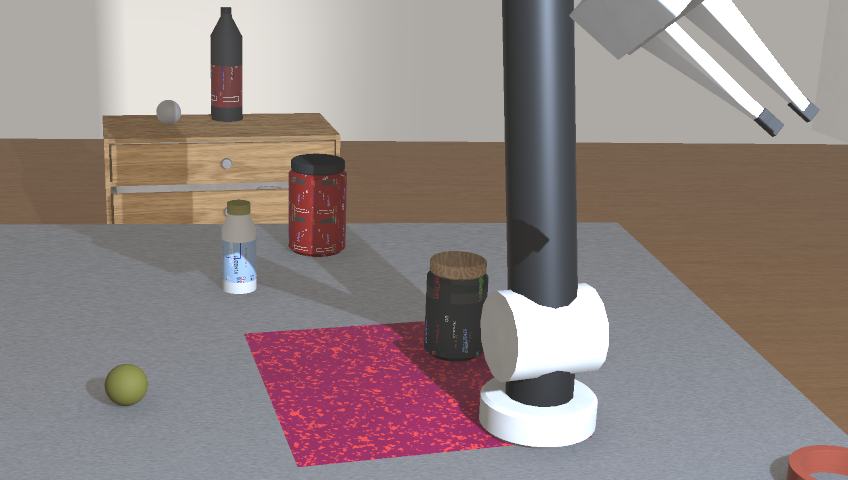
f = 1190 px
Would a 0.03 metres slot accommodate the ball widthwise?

no

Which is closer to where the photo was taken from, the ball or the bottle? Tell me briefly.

The ball is the nearer one.

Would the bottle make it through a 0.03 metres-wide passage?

no

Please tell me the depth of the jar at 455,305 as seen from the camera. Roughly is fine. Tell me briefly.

The jar at 455,305 sits about 1.3 metres away.

